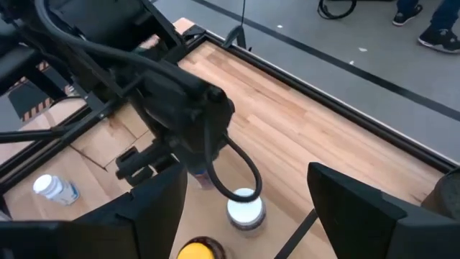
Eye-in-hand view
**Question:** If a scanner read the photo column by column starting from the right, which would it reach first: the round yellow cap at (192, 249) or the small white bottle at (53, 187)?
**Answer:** The round yellow cap

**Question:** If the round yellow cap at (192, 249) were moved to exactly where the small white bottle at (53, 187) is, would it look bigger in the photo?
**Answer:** No

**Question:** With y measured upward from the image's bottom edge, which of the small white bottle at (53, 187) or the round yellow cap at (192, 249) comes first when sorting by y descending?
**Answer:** The small white bottle

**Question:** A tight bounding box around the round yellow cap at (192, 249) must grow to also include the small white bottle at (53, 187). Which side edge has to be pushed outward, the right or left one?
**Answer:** Left

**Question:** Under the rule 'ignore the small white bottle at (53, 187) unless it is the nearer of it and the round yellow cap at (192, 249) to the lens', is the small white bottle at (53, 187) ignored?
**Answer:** Yes

